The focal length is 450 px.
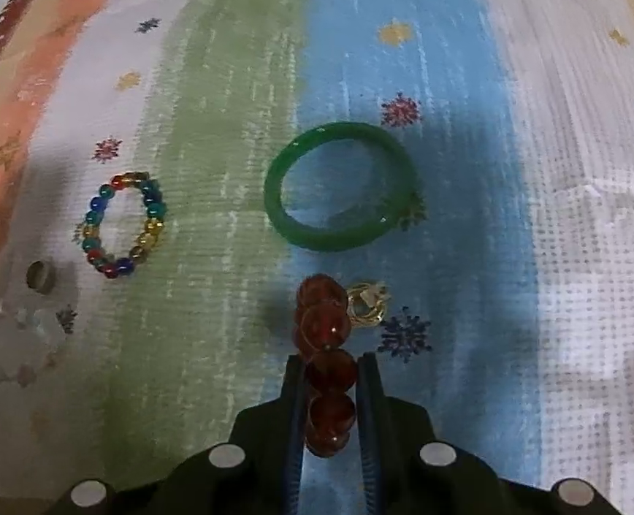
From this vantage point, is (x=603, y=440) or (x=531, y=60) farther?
(x=531, y=60)

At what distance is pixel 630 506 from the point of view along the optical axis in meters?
0.129

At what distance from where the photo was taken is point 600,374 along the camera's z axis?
15.6cm

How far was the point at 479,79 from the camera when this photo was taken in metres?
0.223

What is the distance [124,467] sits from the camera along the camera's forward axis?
0.632 feet

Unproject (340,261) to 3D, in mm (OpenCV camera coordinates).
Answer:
(11, 2, 206)

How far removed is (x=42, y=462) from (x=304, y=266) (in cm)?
18.9

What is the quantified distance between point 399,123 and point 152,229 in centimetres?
14.7

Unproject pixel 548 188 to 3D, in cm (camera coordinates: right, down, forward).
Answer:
(11.0, -3.3, 19.1)

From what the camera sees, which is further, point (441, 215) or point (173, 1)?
point (173, 1)

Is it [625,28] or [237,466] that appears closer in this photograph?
[237,466]

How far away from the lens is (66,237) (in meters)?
0.257

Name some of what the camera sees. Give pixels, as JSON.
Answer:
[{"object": "green bangle", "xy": [342, 188]}, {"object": "multicolour bead bracelet", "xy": [126, 225]}, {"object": "red bead bracelet", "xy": [327, 367]}, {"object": "small silver ring", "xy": [40, 276]}, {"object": "faint ring", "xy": [13, 342]}]

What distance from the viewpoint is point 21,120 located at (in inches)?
12.83

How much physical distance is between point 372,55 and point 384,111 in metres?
0.045

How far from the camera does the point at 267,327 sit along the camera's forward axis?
0.667 ft

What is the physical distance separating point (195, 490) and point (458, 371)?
0.435 feet

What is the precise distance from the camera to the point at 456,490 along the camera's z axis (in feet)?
0.221
